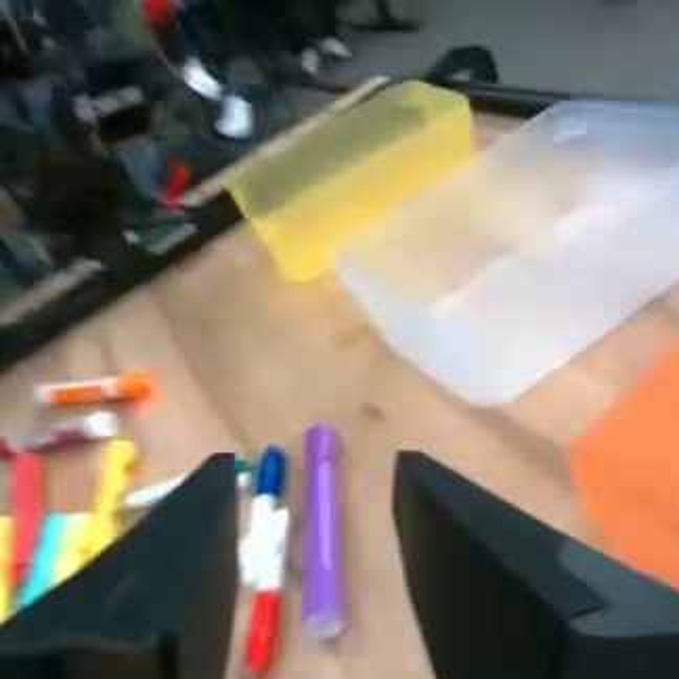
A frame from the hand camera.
Depth reading at the markers at [323, 524]? Tell me briefly. -> 32.8 cm.
